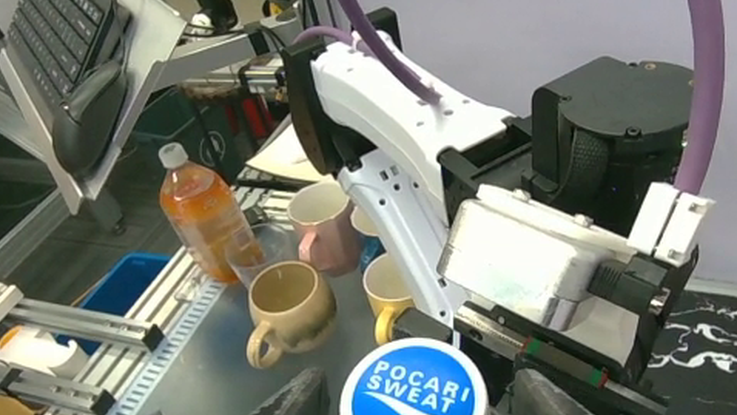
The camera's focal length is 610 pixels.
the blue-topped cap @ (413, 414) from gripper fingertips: 33 millimetres
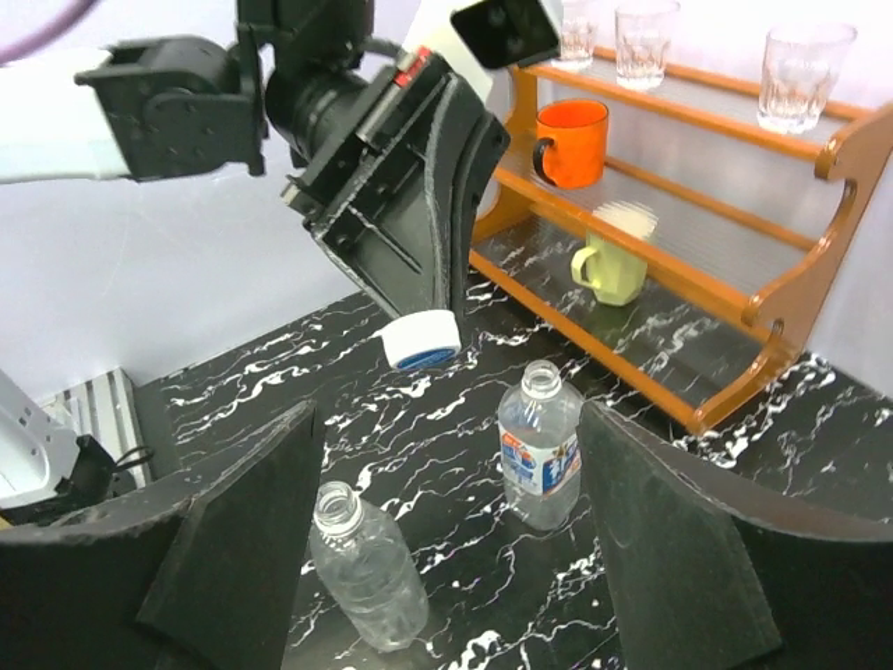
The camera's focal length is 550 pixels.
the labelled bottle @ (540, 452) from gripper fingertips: 310 millimetres
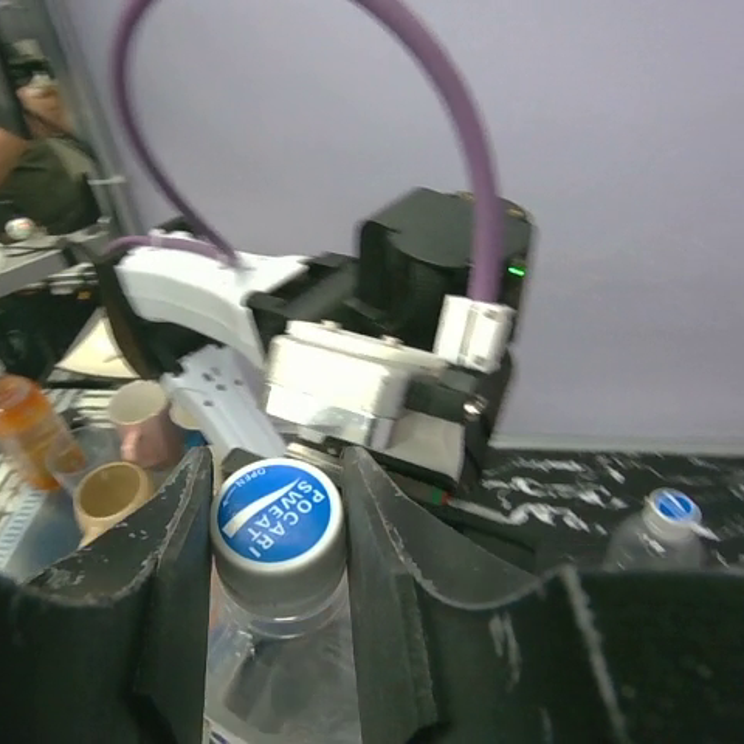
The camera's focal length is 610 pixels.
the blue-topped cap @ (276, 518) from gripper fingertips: 28 millimetres
